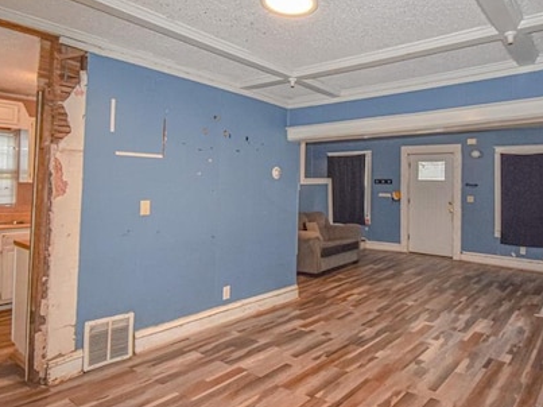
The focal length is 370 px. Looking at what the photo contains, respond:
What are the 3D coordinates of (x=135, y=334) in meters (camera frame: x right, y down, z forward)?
(-1.04, 1.02, 3.24)

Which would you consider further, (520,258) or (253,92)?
(520,258)

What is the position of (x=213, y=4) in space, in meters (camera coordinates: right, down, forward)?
(-0.32, -1.15, 2.14)

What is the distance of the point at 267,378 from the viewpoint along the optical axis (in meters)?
2.74

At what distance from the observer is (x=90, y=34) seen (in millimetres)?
2761

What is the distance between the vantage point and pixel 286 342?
332 centimetres

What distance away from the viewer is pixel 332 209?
8330mm

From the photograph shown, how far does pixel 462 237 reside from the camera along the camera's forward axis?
6.46 metres

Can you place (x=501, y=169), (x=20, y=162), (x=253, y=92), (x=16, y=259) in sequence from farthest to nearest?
(x=501, y=169)
(x=20, y=162)
(x=253, y=92)
(x=16, y=259)

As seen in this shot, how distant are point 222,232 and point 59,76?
1.85 metres

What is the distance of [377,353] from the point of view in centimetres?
303

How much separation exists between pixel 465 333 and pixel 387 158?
4.72 meters

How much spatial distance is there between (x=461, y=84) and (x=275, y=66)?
1.68 meters

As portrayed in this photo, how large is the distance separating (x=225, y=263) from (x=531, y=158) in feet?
17.3

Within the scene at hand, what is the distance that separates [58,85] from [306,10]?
181 cm

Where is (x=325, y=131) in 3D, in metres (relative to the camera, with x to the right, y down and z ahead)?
(0.62, -0.82, 4.09)

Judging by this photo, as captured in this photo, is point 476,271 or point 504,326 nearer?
point 504,326

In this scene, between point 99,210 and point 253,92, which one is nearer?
point 99,210

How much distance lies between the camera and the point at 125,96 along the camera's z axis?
122 inches

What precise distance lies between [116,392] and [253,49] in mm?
2538

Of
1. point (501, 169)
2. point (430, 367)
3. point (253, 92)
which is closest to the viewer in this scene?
point (430, 367)

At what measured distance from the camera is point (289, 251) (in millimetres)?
4522

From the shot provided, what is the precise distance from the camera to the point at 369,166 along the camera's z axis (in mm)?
7734
